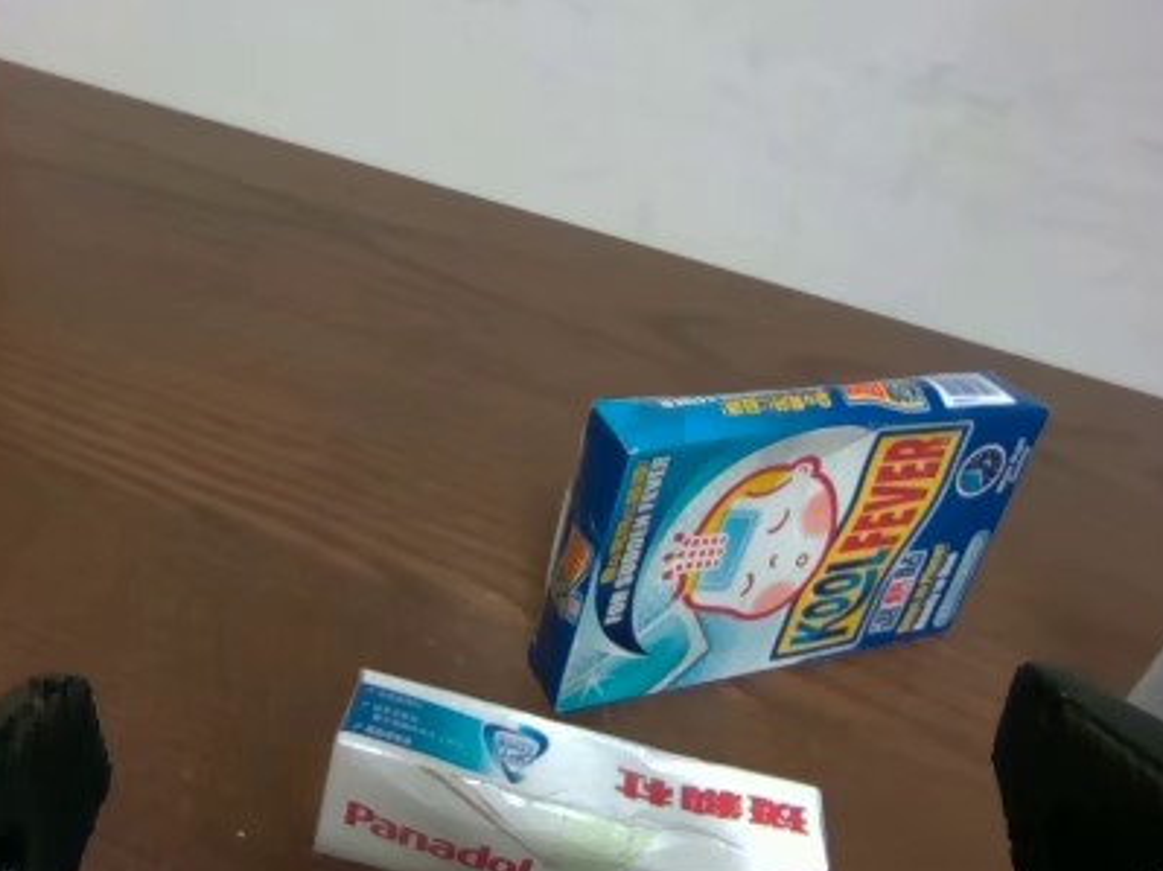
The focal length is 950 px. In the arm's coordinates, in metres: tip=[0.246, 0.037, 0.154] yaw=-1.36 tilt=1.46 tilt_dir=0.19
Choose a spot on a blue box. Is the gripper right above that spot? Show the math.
Blue box: at (785, 514)
Spot straight below the gripper: below the picture
Offset right in the picture ≈ 0.102 m
Offset up in the picture ≈ 0.164 m
Picture right, in the arm's axes = (cos(yaw), sin(yaw)) = (cos(-1.36), sin(-1.36)) = (0.209, -0.978)
Picture up, in the arm's axes = (-sin(yaw), cos(yaw)) = (0.978, 0.209)
Move = offset right × picture right + offset up × picture up = 0.102 × (0.209, -0.978) + 0.164 × (0.978, 0.209) = (0.182, -0.065) m
New position = tip + move = (0.246, 0.037) + (0.182, -0.065) = (0.428, -0.028) m
Distance to move = √(0.182² + (-0.065)²) = 0.193 m
Lined up (within 0.02 m)? 0.193 ≥ 0.02, so no
